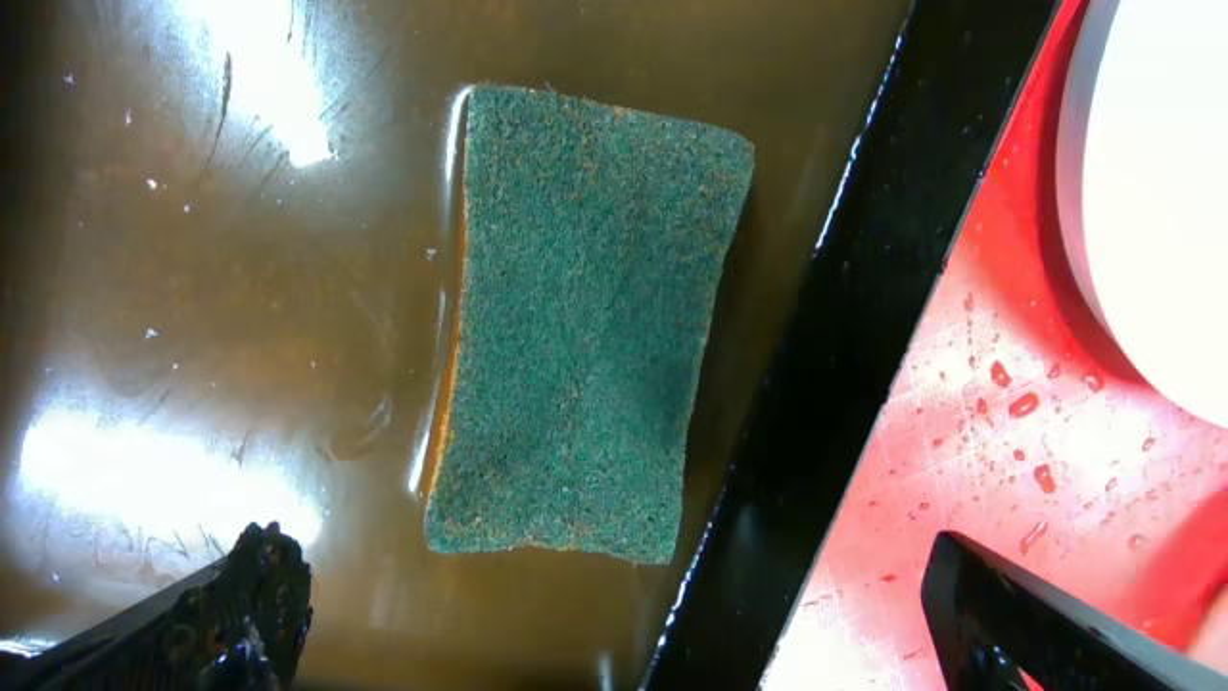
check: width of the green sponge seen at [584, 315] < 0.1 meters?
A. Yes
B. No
A.
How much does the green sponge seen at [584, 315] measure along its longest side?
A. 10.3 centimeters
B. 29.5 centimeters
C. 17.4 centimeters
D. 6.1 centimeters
A.
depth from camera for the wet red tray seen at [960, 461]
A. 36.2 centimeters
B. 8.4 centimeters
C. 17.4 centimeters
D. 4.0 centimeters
C.
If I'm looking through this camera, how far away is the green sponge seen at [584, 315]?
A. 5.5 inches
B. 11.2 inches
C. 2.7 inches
A.
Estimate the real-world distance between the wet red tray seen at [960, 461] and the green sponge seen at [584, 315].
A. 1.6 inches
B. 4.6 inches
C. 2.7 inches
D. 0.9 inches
B.
